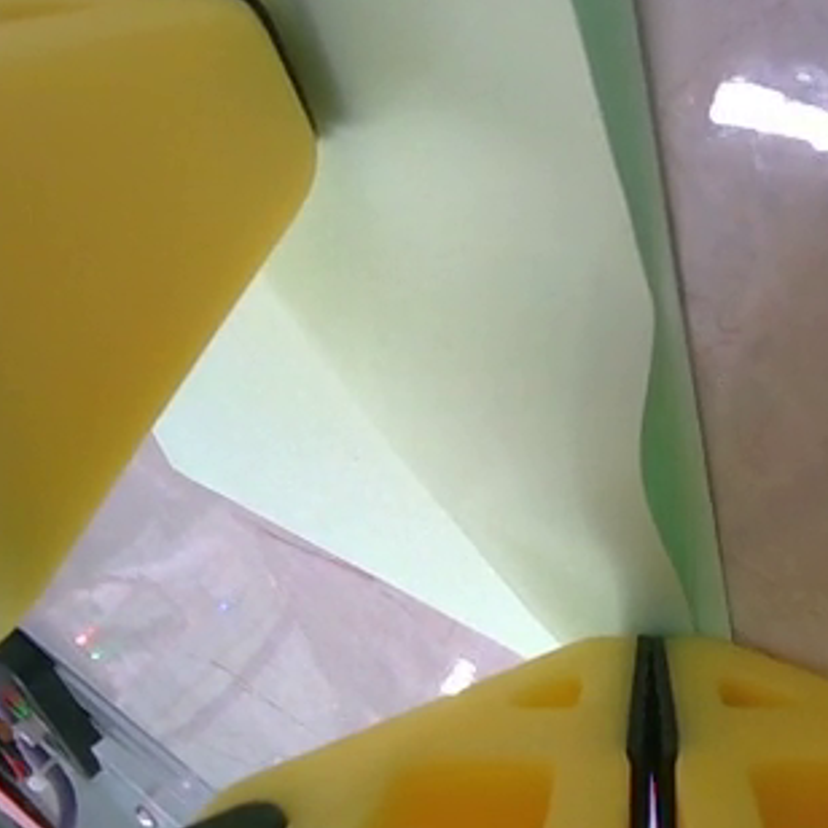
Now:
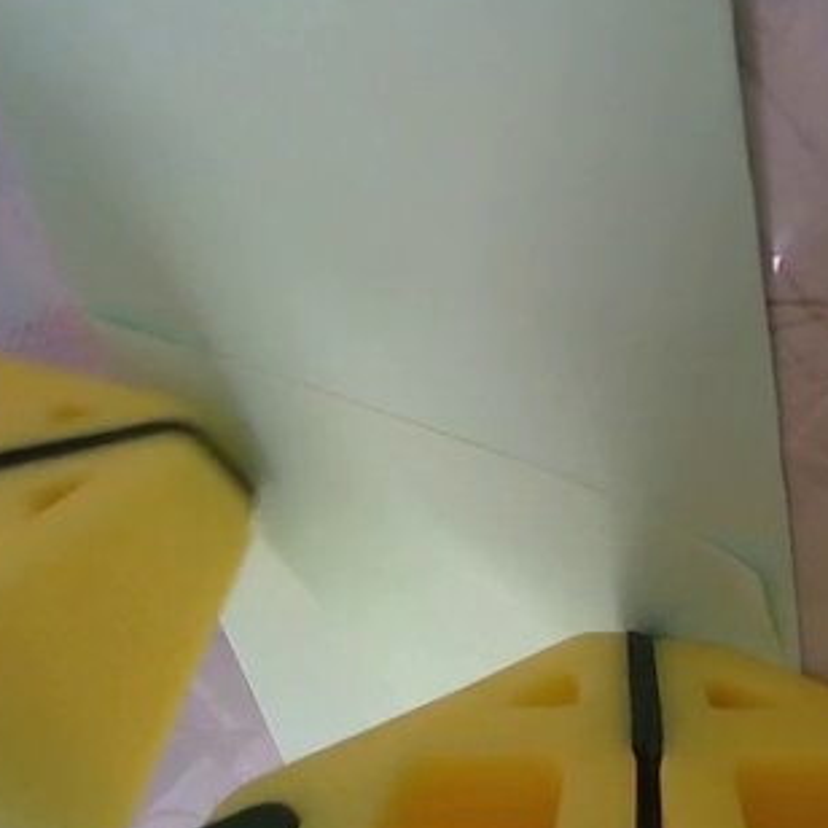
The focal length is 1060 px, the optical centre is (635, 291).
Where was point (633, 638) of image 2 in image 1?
on the gripper
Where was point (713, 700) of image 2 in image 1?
on the gripper
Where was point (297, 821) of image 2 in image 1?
on the gripper
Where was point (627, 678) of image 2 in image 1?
on the gripper
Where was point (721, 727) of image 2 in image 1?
on the gripper
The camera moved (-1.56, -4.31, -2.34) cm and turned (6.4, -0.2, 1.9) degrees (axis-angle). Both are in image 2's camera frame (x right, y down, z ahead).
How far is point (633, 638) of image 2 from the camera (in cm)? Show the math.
Match in image 1: it moves with the camera, so can't triangulate
Depth ≈ 8.7 cm
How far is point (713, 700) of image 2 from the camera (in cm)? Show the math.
Match in image 1: it moves with the camera, so can't triangulate
Depth ≈ 7.8 cm
